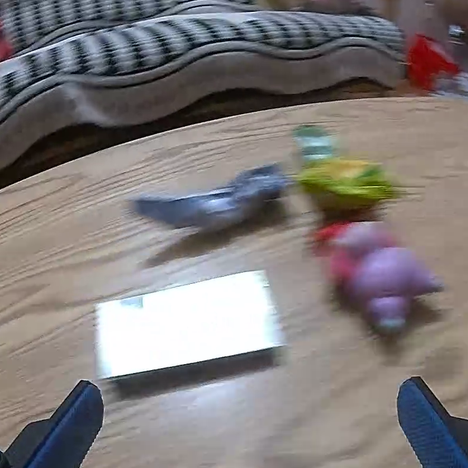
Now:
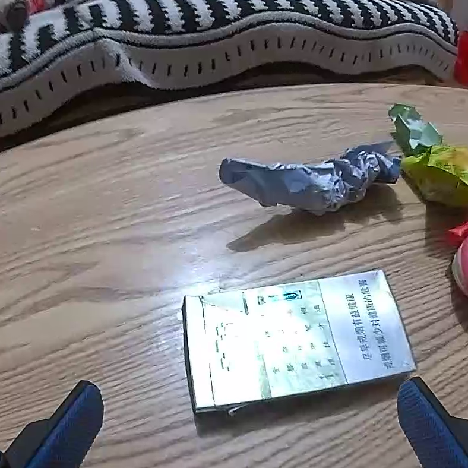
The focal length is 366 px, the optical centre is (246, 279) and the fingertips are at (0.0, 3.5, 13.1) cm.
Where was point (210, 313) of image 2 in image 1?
[118, 314]
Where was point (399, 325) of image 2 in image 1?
[267, 310]
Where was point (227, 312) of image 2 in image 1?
[130, 313]
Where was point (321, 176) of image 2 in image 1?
[214, 200]
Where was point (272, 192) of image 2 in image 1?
[172, 218]
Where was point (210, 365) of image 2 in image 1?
[117, 349]
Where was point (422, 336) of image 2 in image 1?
[297, 320]
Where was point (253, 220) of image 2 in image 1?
[166, 241]
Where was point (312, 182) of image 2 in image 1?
[204, 207]
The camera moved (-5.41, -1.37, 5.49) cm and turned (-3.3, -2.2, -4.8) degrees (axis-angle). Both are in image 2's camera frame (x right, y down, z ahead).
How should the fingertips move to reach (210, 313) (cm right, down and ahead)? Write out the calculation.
Same point in image 1: (118, 314)
Lens distortion: too large to triangulate
Estimated depth ≈ 16.5 cm
Right of the camera = (x - centre x) × depth / focal length = (210 - 246) × 16.5 / 366 = -1.6 cm
Down from the camera = (y - centre y) × depth / focal length = (313 - 279) × 16.5 / 366 = 1.5 cm
From the fingertips = (right, down, depth) - fingertips = (-1.6, 1.5, 16.5) - (0.0, 3.5, 13.1) = (-1.6, -2.0, 3.4) cm
If I closed now, would that point be between the fingertips? no
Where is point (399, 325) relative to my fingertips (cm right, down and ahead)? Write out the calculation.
Same point in image 1: (267, 310)
Lens distortion: too large to triangulate
Estimated depth ≈ 16.4 cm
Right of the camera ≈ 7.3 cm
Down from the camera ≈ 2.2 cm
From the fingertips = (right, down, depth) - fingertips = (7.3, 2.2, 16.4) - (0.0, 3.5, 13.1) = (7.3, -1.3, 3.3) cm
If I closed now, would that point be between the fingertips? no
